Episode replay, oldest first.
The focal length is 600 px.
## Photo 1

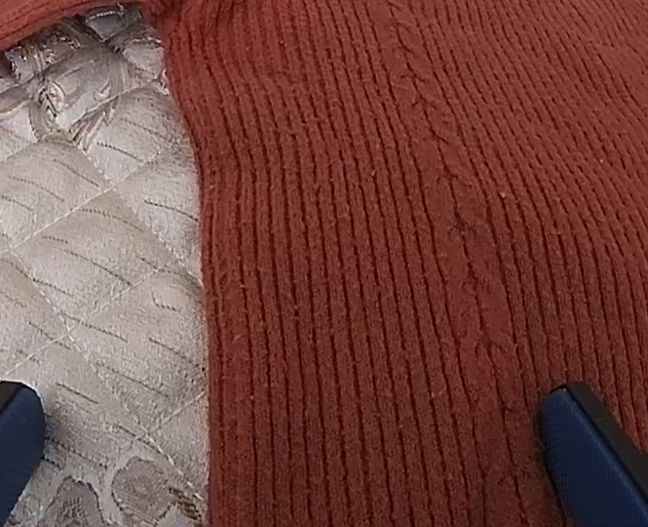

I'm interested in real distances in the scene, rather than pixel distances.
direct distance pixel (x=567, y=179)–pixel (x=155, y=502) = 118 mm
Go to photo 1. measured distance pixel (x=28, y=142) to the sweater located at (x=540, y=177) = 137 mm
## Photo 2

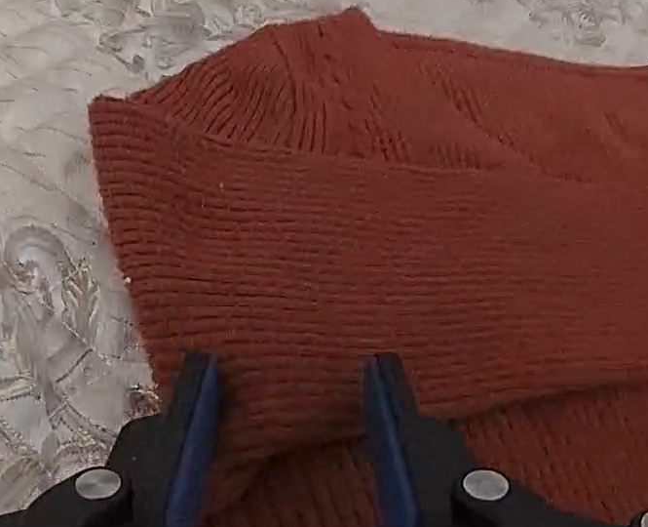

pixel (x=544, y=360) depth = 150 mm
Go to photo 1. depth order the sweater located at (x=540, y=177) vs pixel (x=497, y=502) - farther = the sweater located at (x=540, y=177)
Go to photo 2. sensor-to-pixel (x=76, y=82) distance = 200 mm
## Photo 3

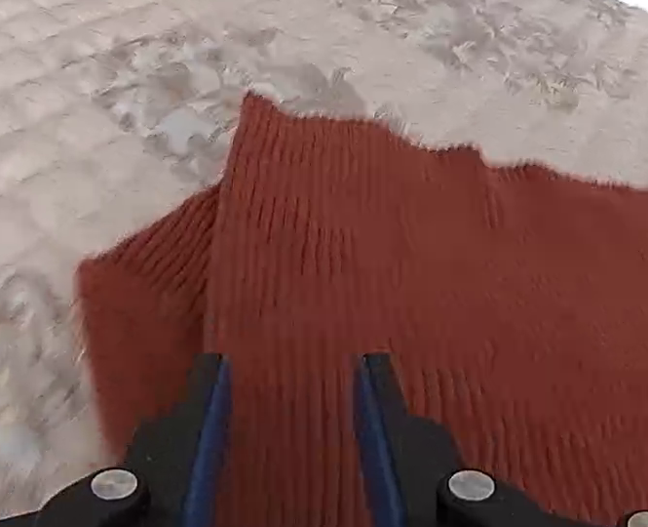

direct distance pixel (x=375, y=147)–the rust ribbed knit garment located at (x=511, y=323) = 86 mm
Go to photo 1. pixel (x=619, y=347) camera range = 116 mm
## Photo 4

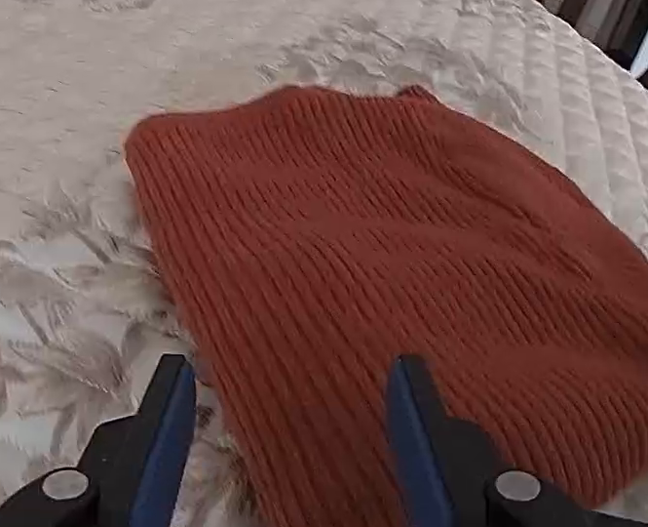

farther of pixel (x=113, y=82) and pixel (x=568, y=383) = pixel (x=113, y=82)
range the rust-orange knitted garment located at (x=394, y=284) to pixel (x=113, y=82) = 198 mm
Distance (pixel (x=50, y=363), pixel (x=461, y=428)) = 134 mm
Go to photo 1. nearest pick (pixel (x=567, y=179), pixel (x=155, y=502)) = pixel (x=155, y=502)
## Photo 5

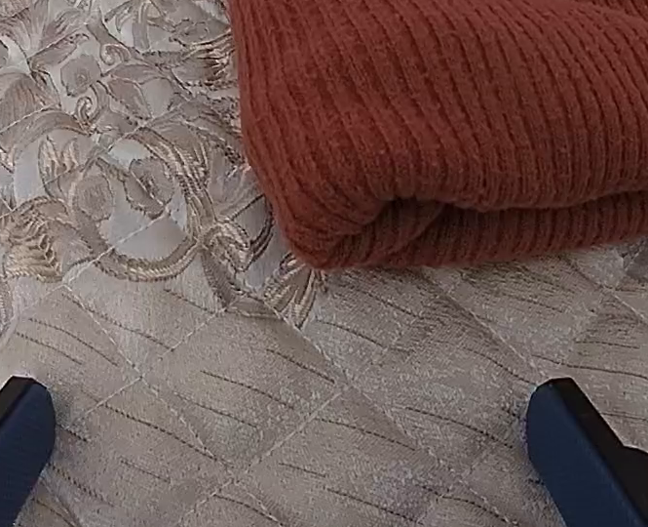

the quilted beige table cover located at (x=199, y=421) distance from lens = 114 mm
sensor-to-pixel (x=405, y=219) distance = 113 mm
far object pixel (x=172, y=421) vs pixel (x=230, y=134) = pixel (x=230, y=134)
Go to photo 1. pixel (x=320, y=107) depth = 149 mm
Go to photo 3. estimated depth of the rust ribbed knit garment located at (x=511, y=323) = 185 mm
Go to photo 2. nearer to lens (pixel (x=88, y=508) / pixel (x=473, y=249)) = pixel (x=88, y=508)
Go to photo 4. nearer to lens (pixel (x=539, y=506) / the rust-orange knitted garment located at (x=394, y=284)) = pixel (x=539, y=506)
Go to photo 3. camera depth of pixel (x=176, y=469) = 84 mm
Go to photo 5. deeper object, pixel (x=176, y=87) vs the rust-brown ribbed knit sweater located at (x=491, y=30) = pixel (x=176, y=87)
